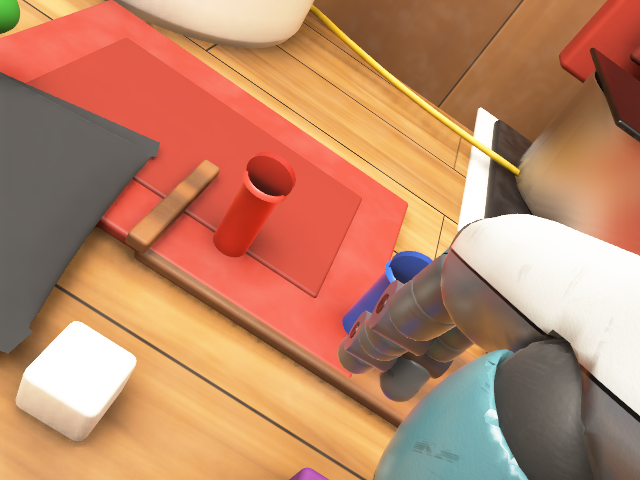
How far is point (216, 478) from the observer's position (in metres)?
0.315

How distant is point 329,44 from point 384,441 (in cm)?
60.0

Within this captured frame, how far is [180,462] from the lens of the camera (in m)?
0.311

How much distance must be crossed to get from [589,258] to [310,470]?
0.835ft

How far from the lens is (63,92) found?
43.6 centimetres

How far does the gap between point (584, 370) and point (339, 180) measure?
1.575 ft

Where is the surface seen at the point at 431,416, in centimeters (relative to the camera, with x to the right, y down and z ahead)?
(2.0, 3.2, 10.0)

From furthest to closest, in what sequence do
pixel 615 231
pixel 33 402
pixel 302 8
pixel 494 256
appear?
pixel 302 8, pixel 615 231, pixel 33 402, pixel 494 256

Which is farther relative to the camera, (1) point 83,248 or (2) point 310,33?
(2) point 310,33

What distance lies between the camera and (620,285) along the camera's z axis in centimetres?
9.0

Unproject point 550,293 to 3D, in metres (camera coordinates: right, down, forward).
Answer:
(0.043, 0.010, 0.101)

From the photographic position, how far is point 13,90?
0.382 meters

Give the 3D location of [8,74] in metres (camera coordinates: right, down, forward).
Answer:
(-0.240, -0.128, 0.423)

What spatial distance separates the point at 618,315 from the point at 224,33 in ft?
2.021

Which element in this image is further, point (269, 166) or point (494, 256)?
point (269, 166)

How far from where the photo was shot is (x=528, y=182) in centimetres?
73.4

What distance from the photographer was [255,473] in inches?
12.94

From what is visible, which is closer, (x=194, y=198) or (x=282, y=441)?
(x=282, y=441)

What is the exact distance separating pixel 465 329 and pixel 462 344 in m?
0.096

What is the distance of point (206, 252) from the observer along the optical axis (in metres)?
0.405

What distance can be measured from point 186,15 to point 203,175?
0.251m

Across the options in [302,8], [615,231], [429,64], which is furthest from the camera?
[429,64]

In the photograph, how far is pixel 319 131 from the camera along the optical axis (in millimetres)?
628
